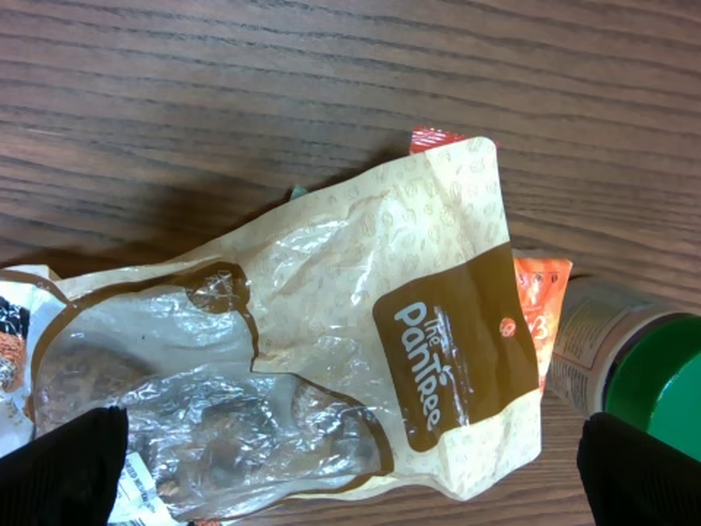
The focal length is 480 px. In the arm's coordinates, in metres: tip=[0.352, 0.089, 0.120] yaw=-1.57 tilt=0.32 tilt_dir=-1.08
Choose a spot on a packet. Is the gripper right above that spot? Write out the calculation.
Packet: pixel (308, 352)
Going straight down, the gripper lands at: (294, 302)
Offset right in the image ~ 0.005 m
Offset up in the image ~ -0.020 m
Image right, in the arm's axes = (cos(yaw), sin(yaw)) = (cos(-1.57), sin(-1.57)) = (0.001, -1.000)
Image up, in the arm's axes = (-sin(yaw), cos(yaw)) = (1.000, 0.001)
Move = offset right * image right + offset up * image up = 0.005 * (0.001, -1.000) + (-0.020) * (1.000, 0.001) = (-0.020, -0.005) m
Target = tip + move = (0.352, 0.089) + (-0.020, -0.005) = (0.332, 0.084) m
Length of the move = sqrt((-0.020)**2 + (-0.005)**2) = 0.021 m
Lined up (within 0.02 m)? 0.021 >= 0.02, so no
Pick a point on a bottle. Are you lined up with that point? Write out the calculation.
Bottle: pixel (653, 366)
Going straight down, the gripper lands at: (294, 302)
Offset right in the image ~ 0.134 m
Offset up in the image ~ -0.029 m
Image right, in the arm's axes = (cos(yaw), sin(yaw)) = (cos(-1.57), sin(-1.57)) = (0.001, -1.000)
Image up, in the arm's axes = (-sin(yaw), cos(yaw)) = (1.000, 0.001)
Move = offset right * image right + offset up * image up = 0.134 * (0.001, -1.000) + (-0.029) * (1.000, 0.001) = (-0.029, -0.134) m
Target = tip + move = (0.352, 0.089) + (-0.029, -0.134) = (0.323, -0.045) m
Length of the move = sqrt((-0.029)**2 + (-0.134)**2) = 0.137 m
Lined up (within 0.02 m)? 0.137 >= 0.02, so no
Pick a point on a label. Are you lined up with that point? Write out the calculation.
Label: pixel (454, 335)
Going straight down, the gripper lands at: (294, 302)
Offset right in the image ~ 0.061 m
Offset up in the image ~ -0.018 m
Image right, in the arm's axes = (cos(yaw), sin(yaw)) = (cos(-1.57), sin(-1.57)) = (0.001, -1.000)
Image up, in the arm's axes = (-sin(yaw), cos(yaw)) = (1.000, 0.001)
Move = offset right * image right + offset up * image up = 0.061 * (0.001, -1.000) + (-0.018) * (1.000, 0.001) = (-0.018, -0.061) m
Target = tip + move = (0.352, 0.089) + (-0.018, -0.061) = (0.334, 0.028) m
Length of the move = sqrt((-0.018)**2 + (-0.061)**2) = 0.064 m
Lined up (within 0.02 m)? 0.064 >= 0.02, so no
